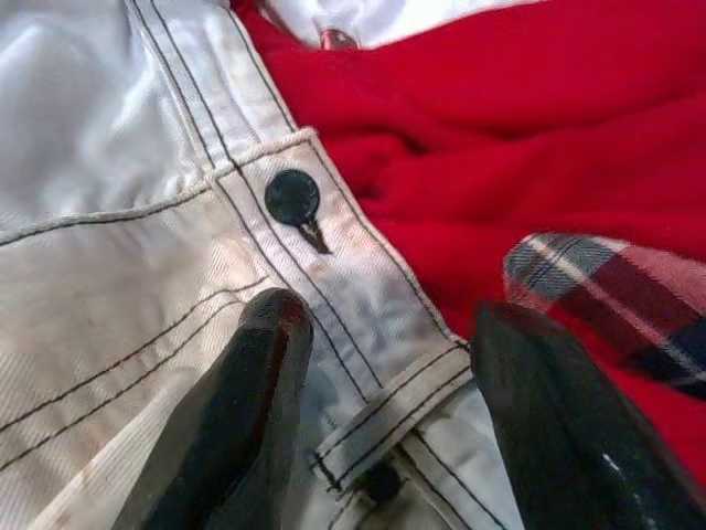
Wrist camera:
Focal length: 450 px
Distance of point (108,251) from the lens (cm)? 10.8 centimeters.
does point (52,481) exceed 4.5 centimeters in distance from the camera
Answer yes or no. Yes.
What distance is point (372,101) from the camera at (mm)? 130 millimeters.
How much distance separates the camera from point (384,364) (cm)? 11.1 centimeters.
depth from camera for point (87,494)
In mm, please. 78 millimeters.
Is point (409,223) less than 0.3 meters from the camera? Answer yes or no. Yes.
